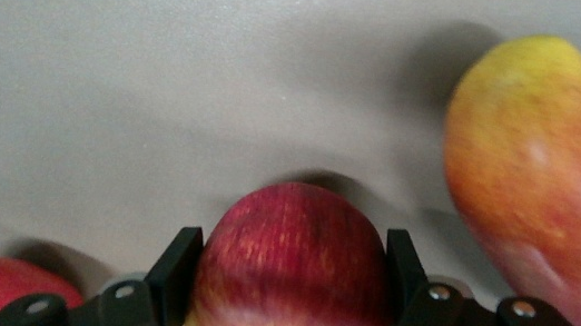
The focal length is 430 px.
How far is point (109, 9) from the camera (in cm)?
17.7
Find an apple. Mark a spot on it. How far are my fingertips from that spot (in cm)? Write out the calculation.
Where the fingertips would meet: at (293, 262), depth ~ 16.4 cm
Apple: at (291, 284), depth ~ 11.5 cm
Ahead = object depth - fingertip depth = 11.5 - 16.4 = -4.9 cm
Right of the fingertips ~ 0.2 cm
Down from the fingertips ~ -1.3 cm
Straight-line distance = sqrt(ahead**2 + right**2 + down**2) = sqrt((-4.9)**2 + 0.2**2 + (-1.3)**2) = 5.1 cm
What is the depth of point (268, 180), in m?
0.18
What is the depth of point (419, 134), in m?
0.17
